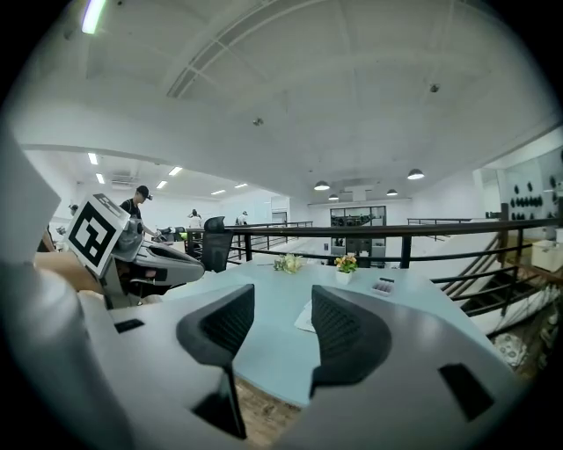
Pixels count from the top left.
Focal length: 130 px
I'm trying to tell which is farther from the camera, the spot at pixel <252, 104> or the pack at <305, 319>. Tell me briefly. The spot at pixel <252, 104>, by depth.
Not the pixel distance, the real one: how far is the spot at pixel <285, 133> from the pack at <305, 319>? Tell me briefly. About 3.84m.
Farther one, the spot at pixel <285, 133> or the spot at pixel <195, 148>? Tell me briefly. That's the spot at pixel <285, 133>.
